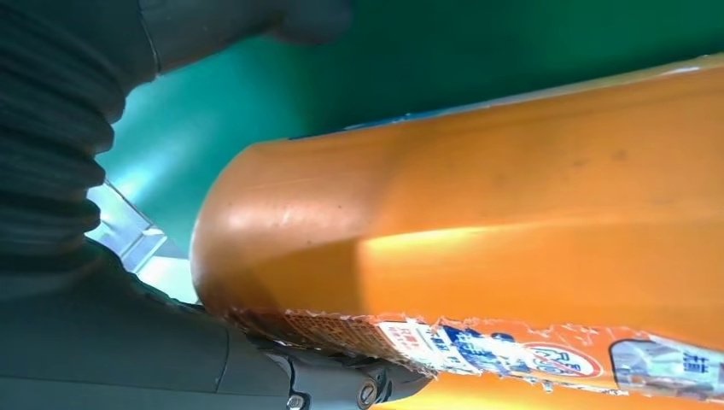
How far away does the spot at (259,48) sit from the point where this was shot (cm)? 13.4 centimeters
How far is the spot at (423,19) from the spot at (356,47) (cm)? 2.4 centimeters
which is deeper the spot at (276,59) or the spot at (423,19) the spot at (276,59)
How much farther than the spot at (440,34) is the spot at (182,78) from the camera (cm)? 5.8 centimeters
